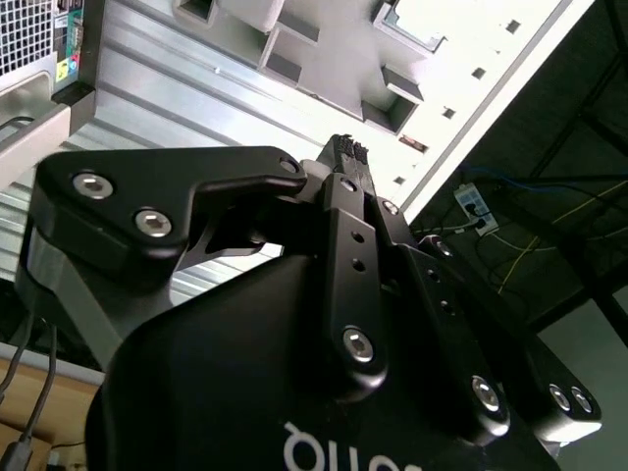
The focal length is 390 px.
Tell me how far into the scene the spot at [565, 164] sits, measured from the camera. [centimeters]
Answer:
122.4
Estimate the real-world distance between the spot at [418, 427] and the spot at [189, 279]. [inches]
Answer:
18.4
